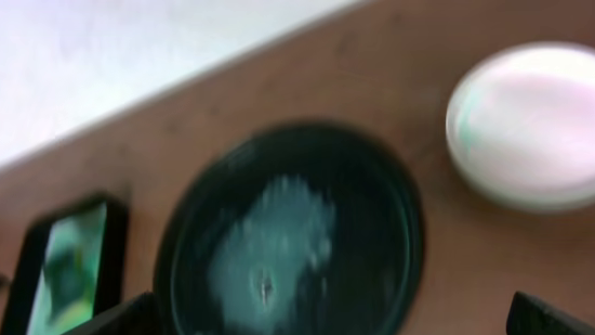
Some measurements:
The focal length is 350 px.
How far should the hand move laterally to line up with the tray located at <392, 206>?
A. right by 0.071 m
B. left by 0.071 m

A. right by 0.071 m

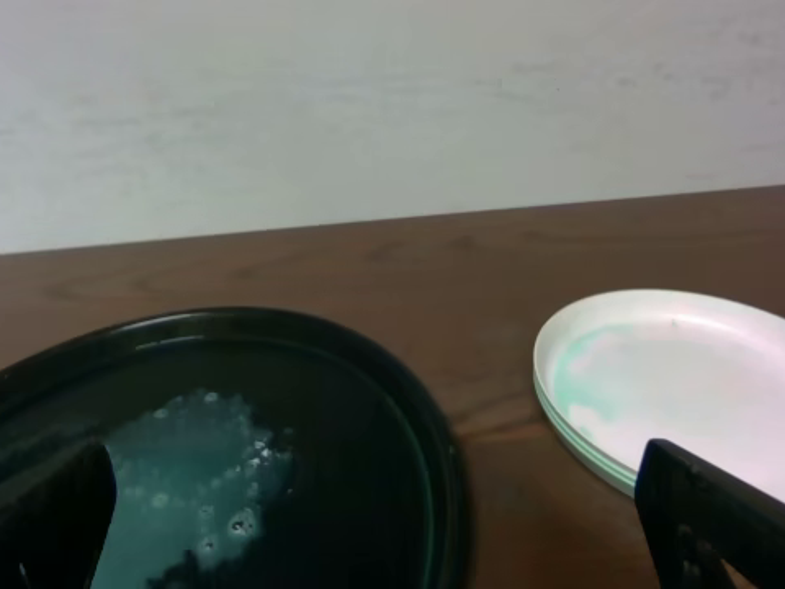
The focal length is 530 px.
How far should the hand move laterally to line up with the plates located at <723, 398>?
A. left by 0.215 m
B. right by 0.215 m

B. right by 0.215 m

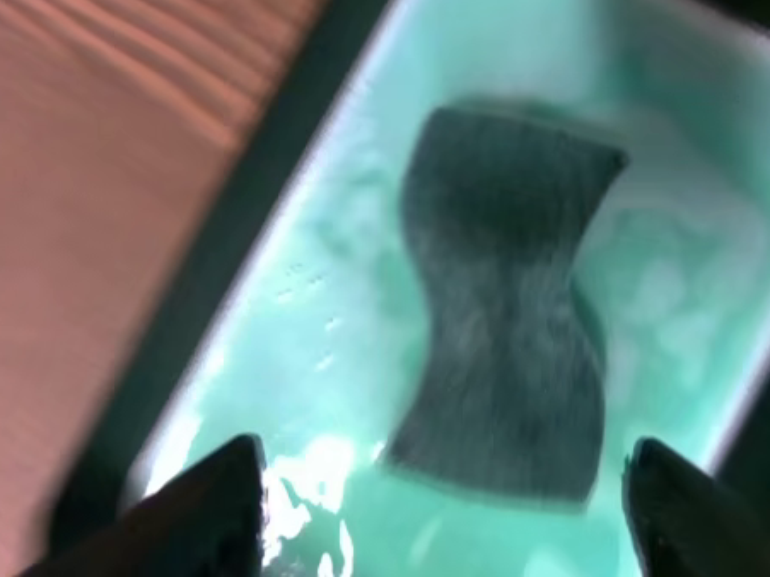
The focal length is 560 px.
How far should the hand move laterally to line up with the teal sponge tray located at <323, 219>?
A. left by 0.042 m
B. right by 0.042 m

A. left by 0.042 m

